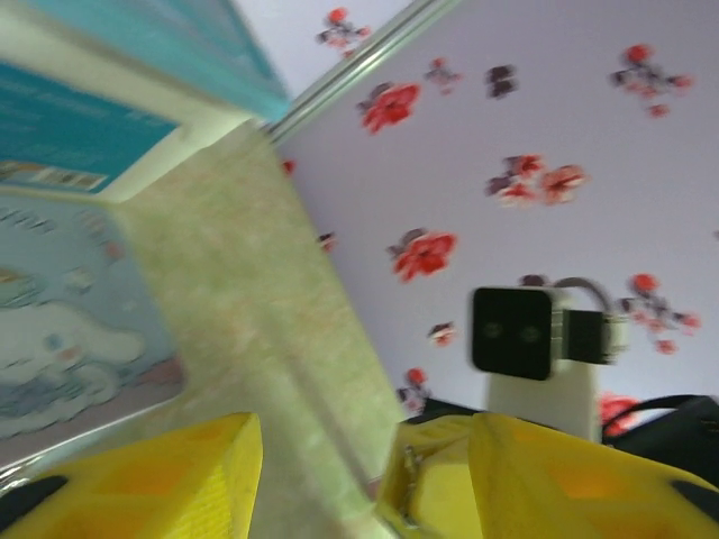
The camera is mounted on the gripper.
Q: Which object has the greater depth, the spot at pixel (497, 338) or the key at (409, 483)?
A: the spot at pixel (497, 338)
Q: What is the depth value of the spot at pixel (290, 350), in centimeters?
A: about 50.7 cm
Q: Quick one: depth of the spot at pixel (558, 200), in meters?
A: about 0.683 m
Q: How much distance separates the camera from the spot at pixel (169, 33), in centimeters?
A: about 23.2 cm
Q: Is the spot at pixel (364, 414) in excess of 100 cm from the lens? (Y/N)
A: N
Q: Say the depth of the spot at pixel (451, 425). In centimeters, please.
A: about 17.2 cm
